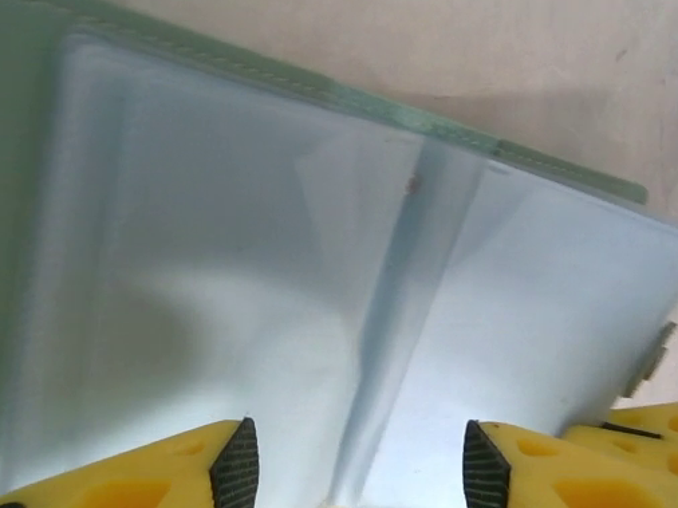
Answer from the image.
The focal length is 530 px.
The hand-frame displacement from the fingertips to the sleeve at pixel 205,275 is 3.0 cm to the left, 2.4 cm up and 2.0 cm forward.
